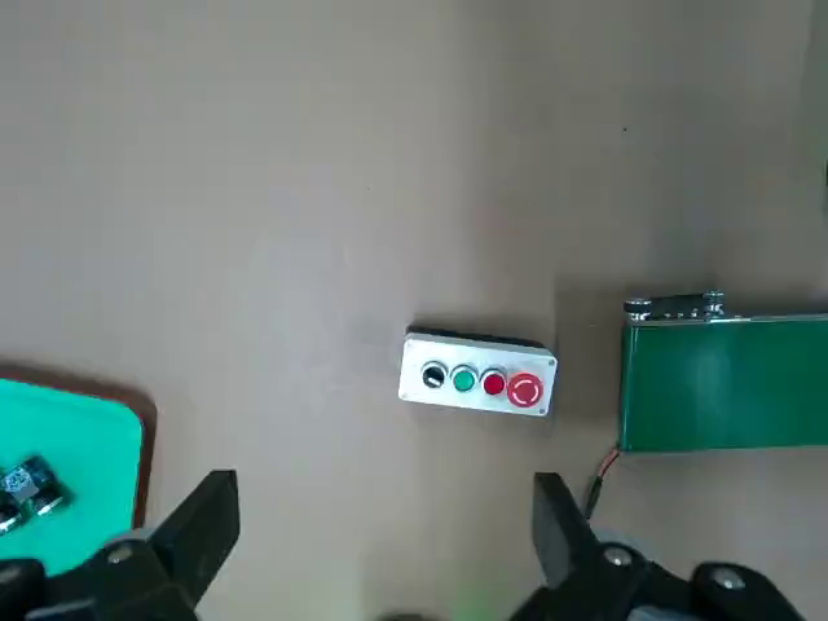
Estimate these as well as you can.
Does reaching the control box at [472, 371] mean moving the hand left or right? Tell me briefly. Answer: Right, that's it.
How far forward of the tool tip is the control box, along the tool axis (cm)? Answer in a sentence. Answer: It's 39.2 cm.
